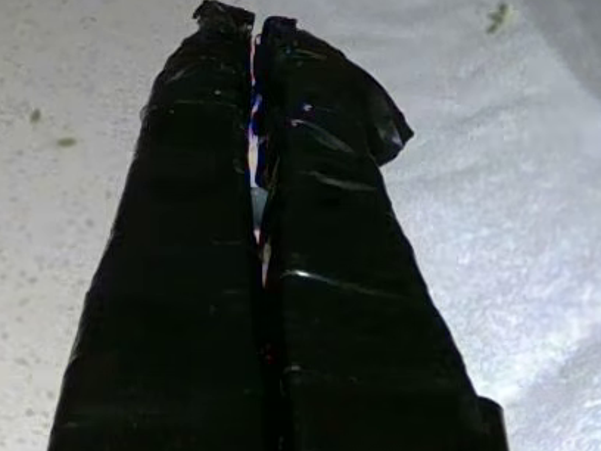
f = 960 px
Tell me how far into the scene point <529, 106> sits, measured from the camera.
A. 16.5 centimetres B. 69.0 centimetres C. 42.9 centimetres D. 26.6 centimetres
C

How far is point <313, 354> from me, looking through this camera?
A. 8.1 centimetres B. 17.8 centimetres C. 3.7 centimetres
A

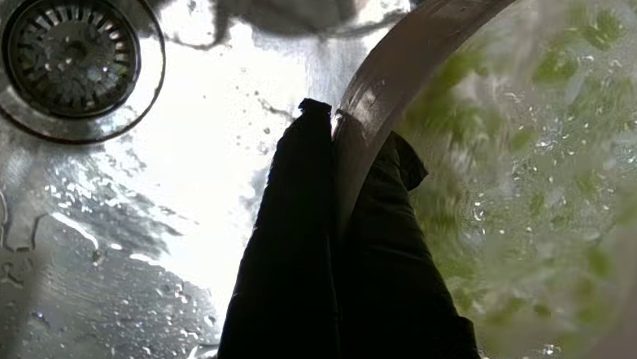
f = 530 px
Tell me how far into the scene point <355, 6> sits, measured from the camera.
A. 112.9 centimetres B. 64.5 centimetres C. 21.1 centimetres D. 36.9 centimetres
D

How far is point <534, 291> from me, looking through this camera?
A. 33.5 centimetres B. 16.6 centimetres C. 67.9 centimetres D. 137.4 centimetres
B

